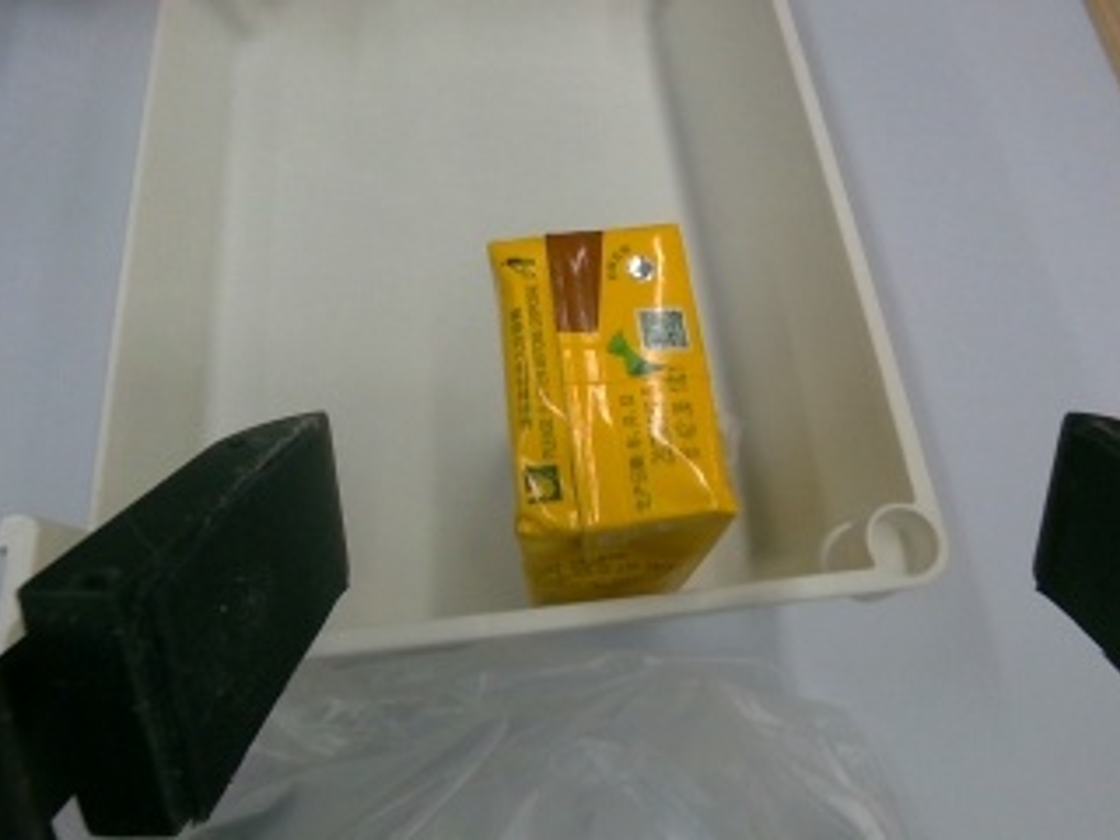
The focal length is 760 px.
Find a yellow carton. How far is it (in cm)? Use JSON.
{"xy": [624, 512], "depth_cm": 13.3}
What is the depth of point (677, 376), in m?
0.143
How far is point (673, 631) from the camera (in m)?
0.231
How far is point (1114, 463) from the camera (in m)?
0.078
